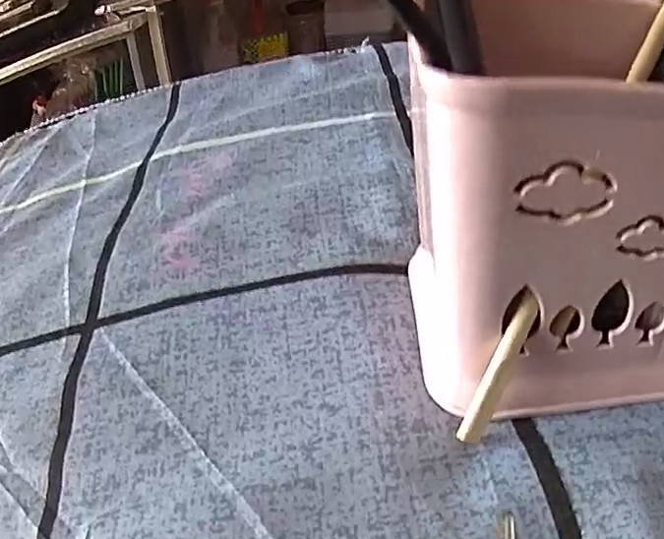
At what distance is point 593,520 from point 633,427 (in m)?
0.04

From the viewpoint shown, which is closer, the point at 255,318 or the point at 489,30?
the point at 489,30

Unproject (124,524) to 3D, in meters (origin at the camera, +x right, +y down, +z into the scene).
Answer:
(-0.068, 0.072, 0.169)

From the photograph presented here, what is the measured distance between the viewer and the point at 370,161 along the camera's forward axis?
0.32 metres

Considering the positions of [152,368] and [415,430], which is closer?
[415,430]

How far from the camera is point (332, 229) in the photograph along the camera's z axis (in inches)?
10.88

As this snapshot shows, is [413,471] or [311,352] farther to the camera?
[311,352]

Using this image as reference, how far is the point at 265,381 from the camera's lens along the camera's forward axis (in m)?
0.21

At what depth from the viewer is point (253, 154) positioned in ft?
1.16

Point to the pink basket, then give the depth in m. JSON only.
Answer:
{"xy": [650, 249], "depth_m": 0.147}

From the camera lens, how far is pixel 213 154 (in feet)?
1.19

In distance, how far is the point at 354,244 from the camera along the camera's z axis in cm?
26.6

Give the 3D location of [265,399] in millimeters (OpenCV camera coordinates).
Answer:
(-23, 43, 202)

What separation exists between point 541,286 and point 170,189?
0.24 m

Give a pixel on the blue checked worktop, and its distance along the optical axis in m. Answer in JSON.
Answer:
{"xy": [139, 446], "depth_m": 0.193}

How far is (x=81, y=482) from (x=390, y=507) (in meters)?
0.11

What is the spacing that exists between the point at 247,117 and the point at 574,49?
10.60 inches

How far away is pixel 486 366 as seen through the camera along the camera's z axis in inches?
6.94

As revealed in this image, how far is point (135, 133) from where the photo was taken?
0.42 meters
